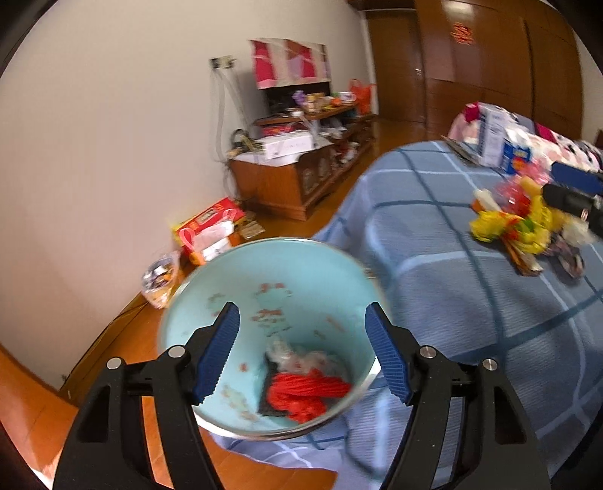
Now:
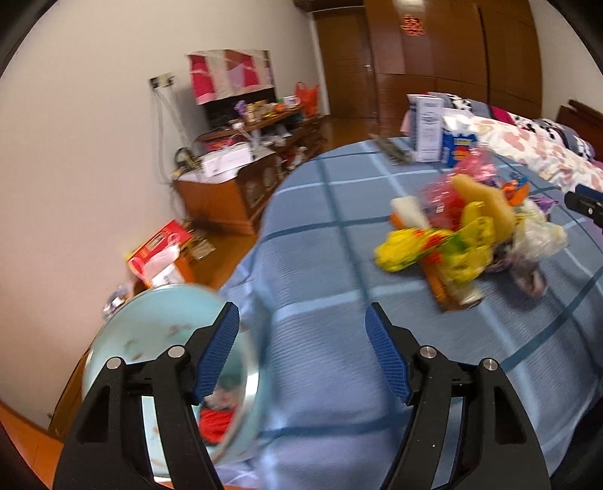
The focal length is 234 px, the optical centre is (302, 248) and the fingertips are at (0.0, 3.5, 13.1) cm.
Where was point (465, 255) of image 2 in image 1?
[534, 234]
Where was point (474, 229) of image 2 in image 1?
[539, 215]
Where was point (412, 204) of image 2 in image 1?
[489, 195]
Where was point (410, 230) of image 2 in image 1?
[495, 211]
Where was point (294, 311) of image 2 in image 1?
[416, 263]
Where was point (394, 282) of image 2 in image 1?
[485, 249]
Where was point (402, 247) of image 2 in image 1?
[491, 222]
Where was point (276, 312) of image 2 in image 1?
[401, 263]
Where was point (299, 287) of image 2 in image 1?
[416, 245]
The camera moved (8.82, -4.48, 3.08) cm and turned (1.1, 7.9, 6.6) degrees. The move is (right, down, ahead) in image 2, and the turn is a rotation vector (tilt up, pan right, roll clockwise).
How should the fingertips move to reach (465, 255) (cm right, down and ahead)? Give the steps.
Match in image 1: (534, 234)
Lens distortion: too large to triangulate
Depth ≈ 15.5 cm
Right of the camera ≈ 13.2 cm
Down from the camera ≈ 0.6 cm
Offset = (right, down, depth) - fingertips = (13.2, 0.6, 15.5) - (0.0, 3.5, 13.1) = (13.2, -2.9, 2.4) cm
If I closed now, would that point be between the fingertips? no
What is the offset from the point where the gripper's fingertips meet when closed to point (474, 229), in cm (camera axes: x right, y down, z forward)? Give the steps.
Match in image 1: (539, 215)
Lens distortion: too large to triangulate
Depth ≈ 15.1 cm
Right of the camera ≈ 14.0 cm
Down from the camera ≈ -1.5 cm
Offset = (right, down, depth) - fingertips = (14.0, -1.5, 15.1) - (0.0, 3.5, 13.1) = (14.0, -5.0, 2.0) cm
If I closed now, would that point be between the fingertips? no
